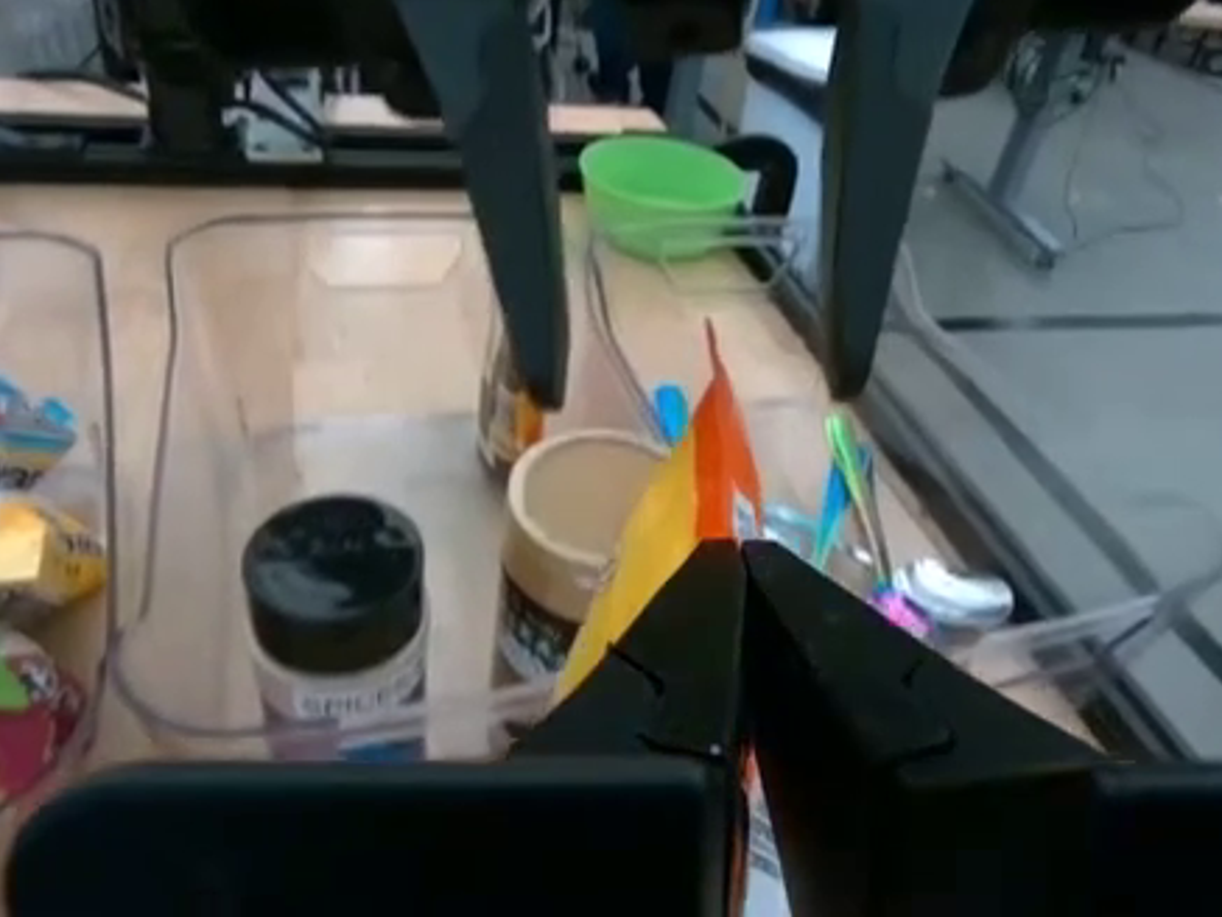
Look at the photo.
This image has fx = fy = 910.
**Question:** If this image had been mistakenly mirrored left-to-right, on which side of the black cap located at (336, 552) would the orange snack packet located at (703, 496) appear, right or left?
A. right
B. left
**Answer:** B

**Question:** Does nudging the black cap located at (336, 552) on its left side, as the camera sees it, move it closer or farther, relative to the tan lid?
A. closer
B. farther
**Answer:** A

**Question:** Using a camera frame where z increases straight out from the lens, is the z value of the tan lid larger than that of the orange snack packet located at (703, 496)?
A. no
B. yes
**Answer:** B

